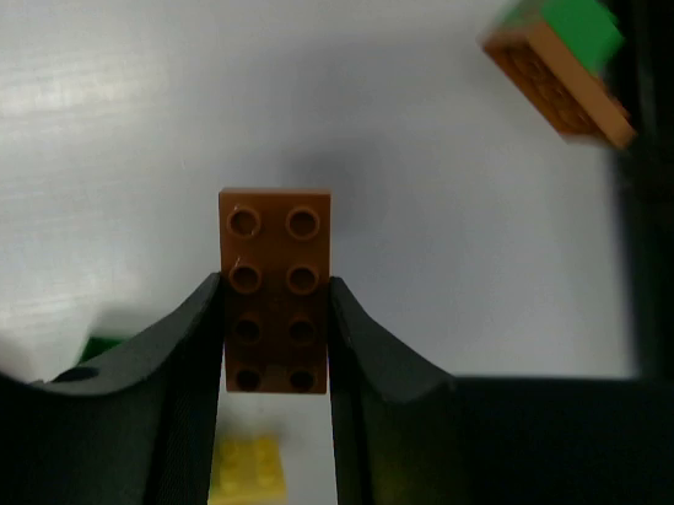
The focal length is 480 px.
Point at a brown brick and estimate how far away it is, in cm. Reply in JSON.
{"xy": [275, 230], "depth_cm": 13.4}
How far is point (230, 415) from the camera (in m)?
0.229
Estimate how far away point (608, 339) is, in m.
0.263
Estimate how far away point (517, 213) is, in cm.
23.0
